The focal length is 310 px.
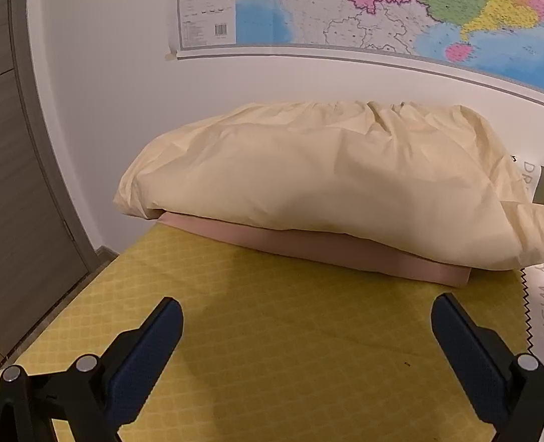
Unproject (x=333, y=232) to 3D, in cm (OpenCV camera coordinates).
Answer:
(5.0, 0.9, 24.8)

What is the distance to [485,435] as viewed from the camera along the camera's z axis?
0.407ft

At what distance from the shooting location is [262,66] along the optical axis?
1.575 ft

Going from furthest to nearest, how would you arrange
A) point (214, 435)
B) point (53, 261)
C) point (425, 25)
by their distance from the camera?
point (53, 261)
point (425, 25)
point (214, 435)

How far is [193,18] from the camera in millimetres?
484

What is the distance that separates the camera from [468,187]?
0.766 ft

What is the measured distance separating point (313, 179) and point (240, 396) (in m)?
0.18

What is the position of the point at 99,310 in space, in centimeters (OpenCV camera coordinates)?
(-15.2, 7.9, 23.3)

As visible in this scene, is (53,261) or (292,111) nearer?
(292,111)

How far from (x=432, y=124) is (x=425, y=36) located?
0.440 ft

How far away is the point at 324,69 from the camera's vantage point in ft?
1.43

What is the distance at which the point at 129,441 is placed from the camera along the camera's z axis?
0.15 m

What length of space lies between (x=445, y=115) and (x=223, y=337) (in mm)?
358

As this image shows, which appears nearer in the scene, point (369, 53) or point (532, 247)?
point (532, 247)

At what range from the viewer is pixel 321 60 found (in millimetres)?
429

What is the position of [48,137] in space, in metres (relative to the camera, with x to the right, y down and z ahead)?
(-0.836, -0.289, 0.895)

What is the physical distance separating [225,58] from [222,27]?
60mm

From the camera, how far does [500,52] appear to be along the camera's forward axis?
10.91 inches

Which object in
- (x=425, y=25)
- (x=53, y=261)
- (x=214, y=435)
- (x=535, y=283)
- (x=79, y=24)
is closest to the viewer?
(x=214, y=435)

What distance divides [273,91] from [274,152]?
10.05 inches

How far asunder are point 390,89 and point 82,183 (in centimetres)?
115.7

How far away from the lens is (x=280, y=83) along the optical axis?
0.48m

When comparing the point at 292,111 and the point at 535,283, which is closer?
the point at 535,283
